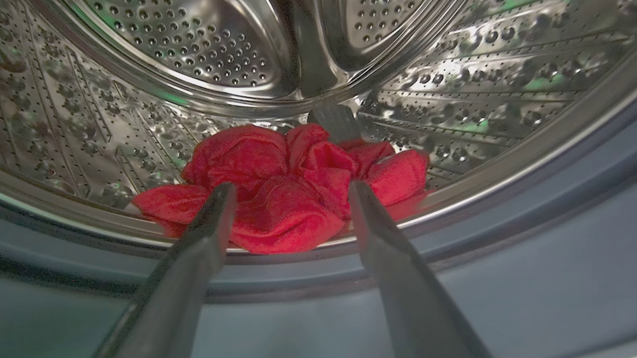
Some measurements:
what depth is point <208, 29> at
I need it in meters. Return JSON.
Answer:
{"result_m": 0.364}
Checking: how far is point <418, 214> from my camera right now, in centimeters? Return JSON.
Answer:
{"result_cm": 19.3}
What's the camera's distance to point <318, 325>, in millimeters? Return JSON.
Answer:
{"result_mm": 158}
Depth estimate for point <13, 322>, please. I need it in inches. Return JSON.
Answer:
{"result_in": 3.8}
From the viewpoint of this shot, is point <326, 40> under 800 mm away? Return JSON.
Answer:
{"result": true}
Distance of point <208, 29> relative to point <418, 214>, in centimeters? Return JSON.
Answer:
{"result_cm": 34.6}
